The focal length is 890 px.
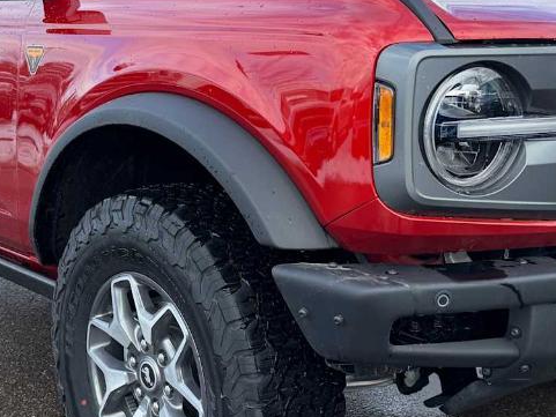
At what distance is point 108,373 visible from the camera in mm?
2404

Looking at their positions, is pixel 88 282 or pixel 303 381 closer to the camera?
pixel 303 381

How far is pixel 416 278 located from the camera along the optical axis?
1.79 metres

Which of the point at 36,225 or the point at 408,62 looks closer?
the point at 408,62

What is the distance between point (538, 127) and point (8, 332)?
113 inches

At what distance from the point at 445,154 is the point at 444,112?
0.09 m

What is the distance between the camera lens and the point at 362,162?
180cm

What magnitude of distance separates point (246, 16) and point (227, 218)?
48cm

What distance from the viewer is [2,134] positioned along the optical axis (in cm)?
274

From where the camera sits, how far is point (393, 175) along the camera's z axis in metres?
1.78

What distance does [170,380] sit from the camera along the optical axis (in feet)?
7.31

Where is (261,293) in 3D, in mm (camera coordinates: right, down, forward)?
(-37, 192, 2008)

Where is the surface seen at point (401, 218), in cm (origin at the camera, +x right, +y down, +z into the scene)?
(25, 2, 180)

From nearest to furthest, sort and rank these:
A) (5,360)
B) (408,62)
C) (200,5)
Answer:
(408,62) → (200,5) → (5,360)

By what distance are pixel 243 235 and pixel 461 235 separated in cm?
53

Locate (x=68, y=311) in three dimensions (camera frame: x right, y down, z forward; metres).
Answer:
(-0.58, 0.28, 2.45)

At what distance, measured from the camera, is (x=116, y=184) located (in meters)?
2.68

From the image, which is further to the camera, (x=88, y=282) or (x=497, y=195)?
(x=88, y=282)

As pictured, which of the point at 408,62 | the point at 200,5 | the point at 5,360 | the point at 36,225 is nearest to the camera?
the point at 408,62

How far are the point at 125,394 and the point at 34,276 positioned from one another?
608 millimetres

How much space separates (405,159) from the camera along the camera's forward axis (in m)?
1.77

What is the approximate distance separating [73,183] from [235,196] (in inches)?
34.3

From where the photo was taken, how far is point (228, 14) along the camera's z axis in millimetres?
2065
